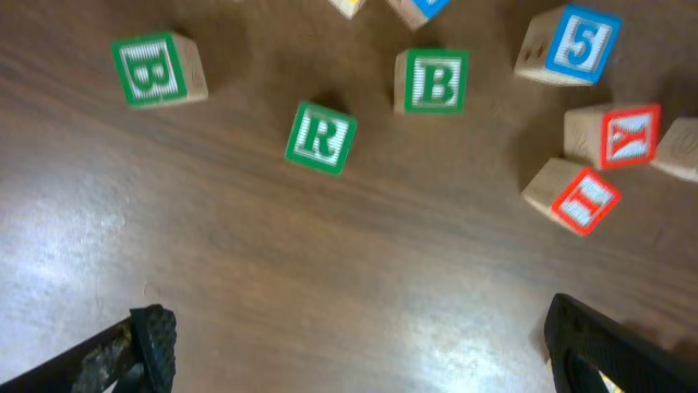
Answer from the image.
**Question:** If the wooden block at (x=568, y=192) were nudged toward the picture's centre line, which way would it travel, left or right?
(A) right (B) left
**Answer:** (B) left

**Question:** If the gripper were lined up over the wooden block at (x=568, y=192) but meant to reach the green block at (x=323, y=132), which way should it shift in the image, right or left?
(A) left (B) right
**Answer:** (A) left

